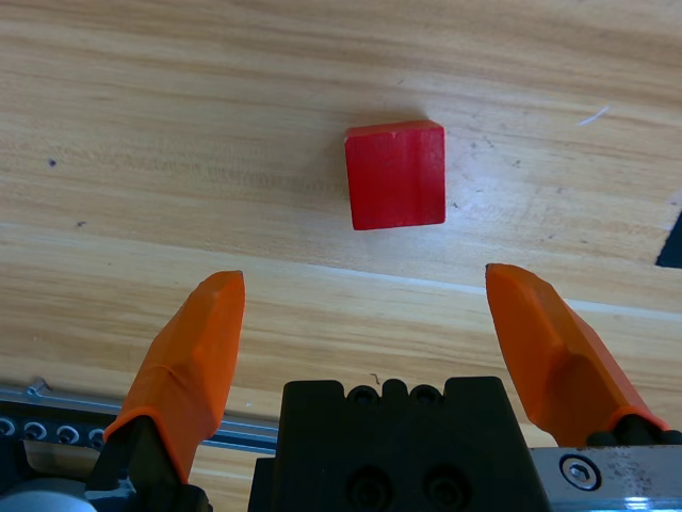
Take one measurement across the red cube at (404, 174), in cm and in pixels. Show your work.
Real size: about 4.0 cm
Edge pixels: (348, 179), (444, 171)
Size in the image = sqrt((444 - 348)^2 + (179 - 171)^2) = 96 px
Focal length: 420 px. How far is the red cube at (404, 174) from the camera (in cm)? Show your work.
Depth = focal length * real size / size in the image = 420 * 4.0 / 96 = 17.5 cm
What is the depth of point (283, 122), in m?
0.20
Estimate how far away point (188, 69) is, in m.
0.20
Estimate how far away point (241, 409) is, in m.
0.27
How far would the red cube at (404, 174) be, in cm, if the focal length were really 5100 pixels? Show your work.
Depth = focal length * real size / size in the image = 5100 * 4.0 / 96 = 212.5 cm
